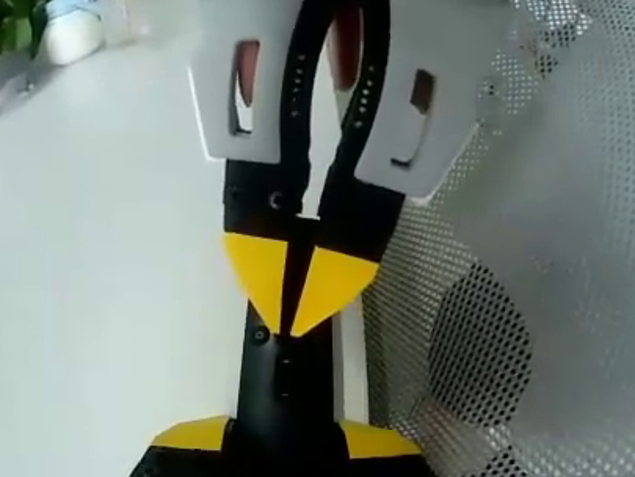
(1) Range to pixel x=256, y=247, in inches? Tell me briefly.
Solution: The depth of pixel x=256, y=247 is 3.8 inches.
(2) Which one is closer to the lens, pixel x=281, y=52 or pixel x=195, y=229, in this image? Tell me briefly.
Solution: Of pixel x=281, y=52 and pixel x=195, y=229, the shallower in depth is pixel x=281, y=52.
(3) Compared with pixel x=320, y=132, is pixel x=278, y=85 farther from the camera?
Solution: No
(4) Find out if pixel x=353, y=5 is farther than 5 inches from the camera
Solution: No
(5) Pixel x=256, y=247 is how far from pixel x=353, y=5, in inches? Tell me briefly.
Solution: The segment joining pixel x=353, y=5 and pixel x=256, y=247 has a length of 2.9 inches.
